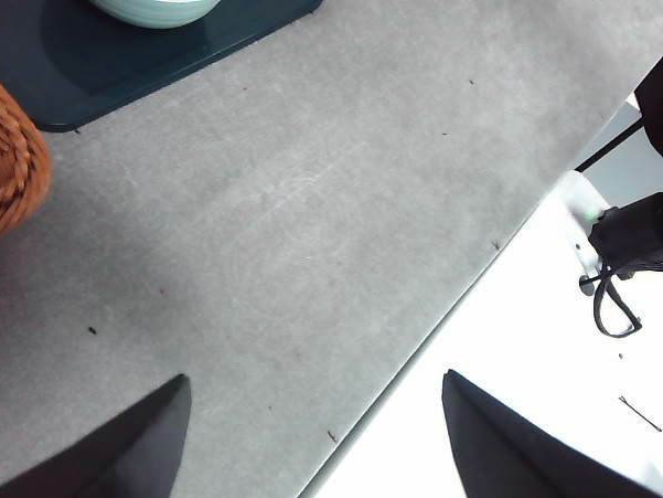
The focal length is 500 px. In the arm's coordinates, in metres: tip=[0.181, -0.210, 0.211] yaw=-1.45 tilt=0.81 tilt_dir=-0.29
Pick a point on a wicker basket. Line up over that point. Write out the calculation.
Wicker basket: at (4, 166)
Where the gripper would land: (194, 430)
Error right in the image: about -0.106 m
Error up in the image: about 0.112 m
Image right, in the arm's axes = (cos(yaw), sin(yaw)) = (cos(-1.45), sin(-1.45)) = (0.121, -0.993)
Image up, in the arm's axes = (-sin(yaw), cos(yaw)) = (0.993, 0.121)
Move = error right * image right + error up * image up = -0.106 * (0.121, -0.993) + 0.112 * (0.993, 0.121) = (0.098, 0.119) m
New position = tip + move = (0.181, -0.210) + (0.098, 0.119) = (0.279, -0.091) m
Length of the move = sqrt(0.098^2 + 0.119^2) = 0.154 m
Lined up to begin with (within 0.02 m)? 0.154 >= 0.02, so no
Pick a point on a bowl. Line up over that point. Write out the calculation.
Bowl: at (145, 19)
Where the gripper would land: (194, 430)
Error right in the image: about -0.057 m
Error up in the image: about 0.251 m
Image right, in the arm's axes = (cos(yaw), sin(yaw)) = (cos(-1.45), sin(-1.45)) = (0.121, -0.993)
Image up, in the arm's axes = (-sin(yaw), cos(yaw)) = (0.993, 0.121)
Move = error right * image right + error up * image up = -0.057 * (0.121, -0.993) + 0.251 * (0.993, 0.121) = (0.242, 0.087) m
New position = tip + move = (0.181, -0.210) + (0.242, 0.087) = (0.423, -0.123) m
Length of the move = sqrt(0.242^2 + 0.087^2) = 0.257 m
Lined up to begin with (within 0.02 m)? 0.257 >= 0.02, so no
